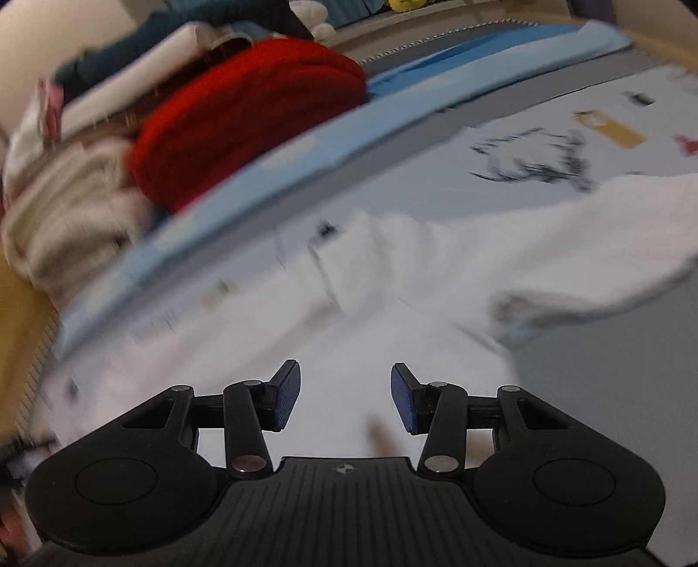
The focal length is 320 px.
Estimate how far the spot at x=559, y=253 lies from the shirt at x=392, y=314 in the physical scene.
It comes to 16.9 centimetres.
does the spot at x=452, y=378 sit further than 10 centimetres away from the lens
yes
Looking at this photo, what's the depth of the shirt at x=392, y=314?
Around 29.6 centimetres.
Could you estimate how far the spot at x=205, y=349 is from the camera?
About 37.6 centimetres.
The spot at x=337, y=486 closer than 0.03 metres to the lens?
no
